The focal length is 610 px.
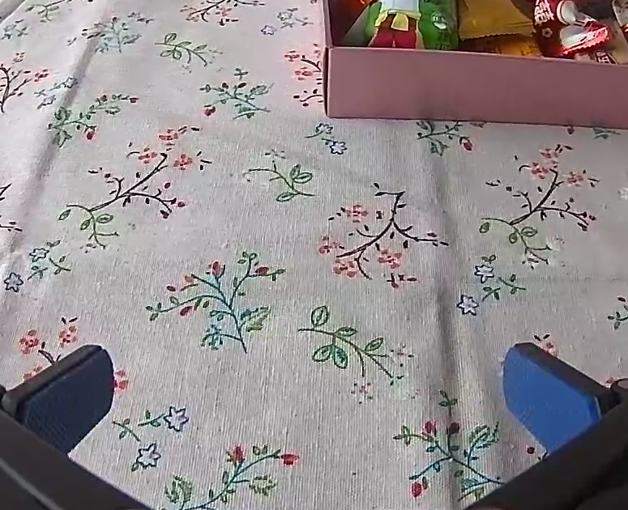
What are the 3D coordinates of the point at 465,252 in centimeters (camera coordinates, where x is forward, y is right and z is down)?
(26.0, 6.6, 0.0)

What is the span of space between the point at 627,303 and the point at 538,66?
0.12 meters

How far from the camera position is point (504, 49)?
297 millimetres

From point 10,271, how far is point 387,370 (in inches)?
6.73

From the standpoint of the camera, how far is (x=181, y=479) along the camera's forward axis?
0.665ft

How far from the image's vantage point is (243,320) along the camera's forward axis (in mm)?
241

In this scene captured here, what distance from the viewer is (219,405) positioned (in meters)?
0.22

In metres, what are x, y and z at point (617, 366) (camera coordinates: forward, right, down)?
(0.228, 0.127, 0.048)

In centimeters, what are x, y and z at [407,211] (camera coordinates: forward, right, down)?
(27.3, 4.2, -1.9)

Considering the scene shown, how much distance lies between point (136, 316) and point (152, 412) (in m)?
0.04

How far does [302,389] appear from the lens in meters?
0.22

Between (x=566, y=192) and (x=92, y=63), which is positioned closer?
(x=566, y=192)

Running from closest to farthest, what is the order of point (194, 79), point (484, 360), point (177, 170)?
point (484, 360)
point (177, 170)
point (194, 79)

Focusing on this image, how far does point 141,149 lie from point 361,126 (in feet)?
0.37

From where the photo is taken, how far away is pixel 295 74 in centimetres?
33.0

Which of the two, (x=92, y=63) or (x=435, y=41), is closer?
(x=435, y=41)

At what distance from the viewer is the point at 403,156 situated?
0.29 m

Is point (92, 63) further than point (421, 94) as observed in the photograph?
Yes

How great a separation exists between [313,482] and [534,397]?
0.345 feet

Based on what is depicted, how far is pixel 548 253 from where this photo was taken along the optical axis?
0.856ft

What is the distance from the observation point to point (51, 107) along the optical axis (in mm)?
312

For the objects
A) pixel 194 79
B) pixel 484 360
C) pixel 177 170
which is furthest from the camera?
pixel 194 79

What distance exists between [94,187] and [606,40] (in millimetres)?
277
